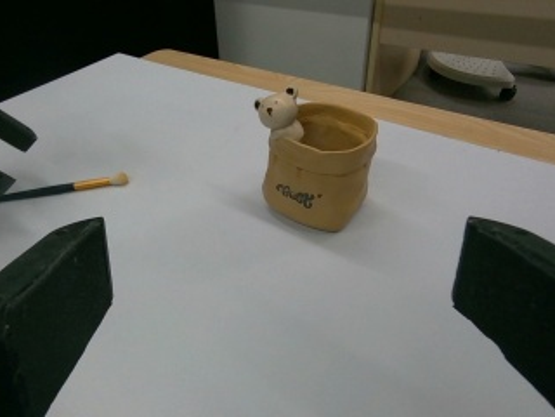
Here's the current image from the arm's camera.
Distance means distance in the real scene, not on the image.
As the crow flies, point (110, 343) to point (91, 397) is three centimetres.
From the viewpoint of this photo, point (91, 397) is twenty-one centimetres away.
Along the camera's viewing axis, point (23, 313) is six centimetres out.
